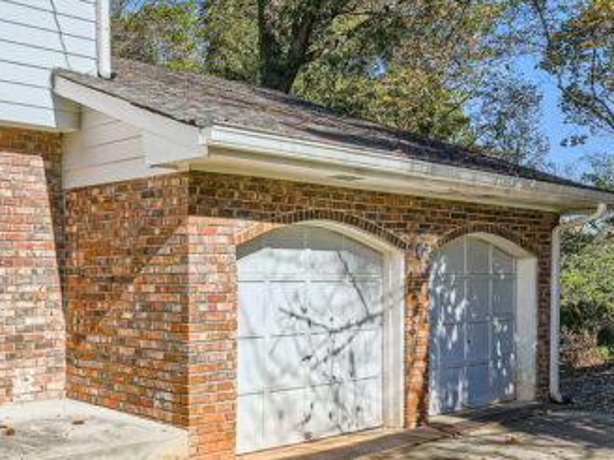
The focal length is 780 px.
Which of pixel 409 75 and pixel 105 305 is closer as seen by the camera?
pixel 105 305

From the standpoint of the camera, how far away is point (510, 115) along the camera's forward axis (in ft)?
60.4

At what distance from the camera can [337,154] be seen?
6564 millimetres

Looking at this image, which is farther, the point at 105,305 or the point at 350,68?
the point at 350,68

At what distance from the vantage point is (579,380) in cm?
1237

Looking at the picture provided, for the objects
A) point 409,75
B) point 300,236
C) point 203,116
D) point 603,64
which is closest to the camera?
point 203,116

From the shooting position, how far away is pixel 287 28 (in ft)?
52.2

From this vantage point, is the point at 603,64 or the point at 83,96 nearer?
the point at 83,96

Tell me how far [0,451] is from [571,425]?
20.1 ft

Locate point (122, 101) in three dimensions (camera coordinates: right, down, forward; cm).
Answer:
(-150, -103, 616)

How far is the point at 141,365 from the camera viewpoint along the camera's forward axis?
21.0 feet

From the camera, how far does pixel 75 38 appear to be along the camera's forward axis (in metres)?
7.29

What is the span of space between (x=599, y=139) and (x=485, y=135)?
2458mm

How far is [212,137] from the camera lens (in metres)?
5.60

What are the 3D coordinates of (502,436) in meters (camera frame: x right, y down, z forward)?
(1.85, 2.06, 8.13)

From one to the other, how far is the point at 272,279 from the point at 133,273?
124 cm

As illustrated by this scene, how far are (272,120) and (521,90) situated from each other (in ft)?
39.7

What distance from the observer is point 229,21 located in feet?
56.3

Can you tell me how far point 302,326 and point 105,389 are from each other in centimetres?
189

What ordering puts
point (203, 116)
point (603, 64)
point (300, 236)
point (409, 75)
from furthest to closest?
point (409, 75)
point (603, 64)
point (300, 236)
point (203, 116)

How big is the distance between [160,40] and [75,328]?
53.8 feet

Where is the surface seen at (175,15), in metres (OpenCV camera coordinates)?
(-3.82, -6.03, 22.07)

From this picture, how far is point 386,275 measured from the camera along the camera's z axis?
8150mm
